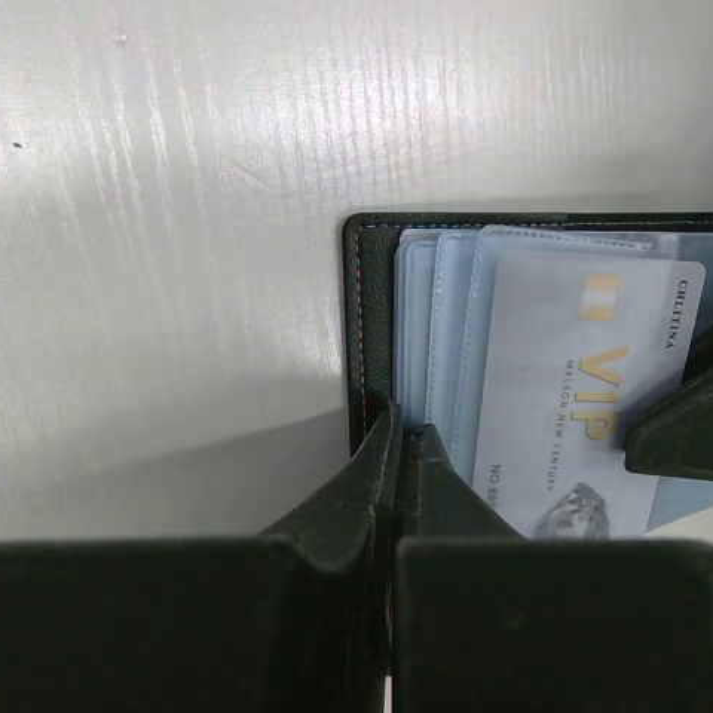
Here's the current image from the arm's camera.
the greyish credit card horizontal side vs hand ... Right
